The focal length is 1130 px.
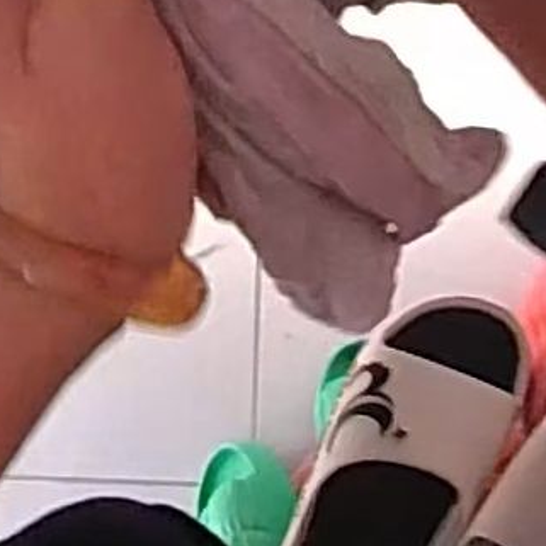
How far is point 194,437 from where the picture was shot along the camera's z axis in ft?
2.702

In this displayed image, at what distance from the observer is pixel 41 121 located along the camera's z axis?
24.7cm

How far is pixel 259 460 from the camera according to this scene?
749 mm

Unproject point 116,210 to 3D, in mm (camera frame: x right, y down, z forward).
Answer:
(-36, -14, 259)

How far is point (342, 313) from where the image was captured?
1.285 feet

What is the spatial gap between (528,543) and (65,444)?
15.21 inches

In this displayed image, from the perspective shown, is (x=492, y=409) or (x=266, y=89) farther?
(x=492, y=409)

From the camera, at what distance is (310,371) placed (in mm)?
821

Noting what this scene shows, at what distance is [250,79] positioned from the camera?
261 mm

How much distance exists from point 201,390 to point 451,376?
0.231m

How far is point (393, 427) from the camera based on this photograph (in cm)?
62.9

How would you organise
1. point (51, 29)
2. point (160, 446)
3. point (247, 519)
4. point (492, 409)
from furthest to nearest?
point (160, 446) > point (247, 519) > point (492, 409) > point (51, 29)

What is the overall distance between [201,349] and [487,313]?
228 mm

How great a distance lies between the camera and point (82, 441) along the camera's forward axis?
2.739ft

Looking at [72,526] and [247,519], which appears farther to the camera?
[247,519]

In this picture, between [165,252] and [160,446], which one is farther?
[160,446]

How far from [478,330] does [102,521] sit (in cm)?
34.9

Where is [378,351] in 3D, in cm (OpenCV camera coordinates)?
(6.2, 4.6, 66.8)

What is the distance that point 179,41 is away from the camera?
9.97 inches

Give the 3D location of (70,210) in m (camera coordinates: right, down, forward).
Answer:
(-0.046, -0.014, 0.258)

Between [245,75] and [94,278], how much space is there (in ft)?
0.199

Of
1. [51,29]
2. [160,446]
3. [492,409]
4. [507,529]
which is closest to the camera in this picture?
[51,29]

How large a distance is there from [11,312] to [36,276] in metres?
0.011
